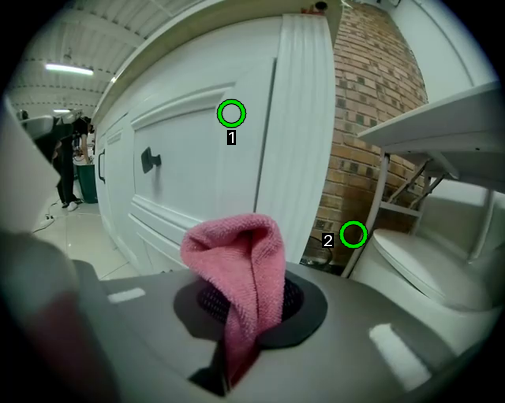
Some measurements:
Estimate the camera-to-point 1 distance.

91 millimetres.

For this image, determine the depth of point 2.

519 millimetres.

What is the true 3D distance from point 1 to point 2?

748 millimetres.

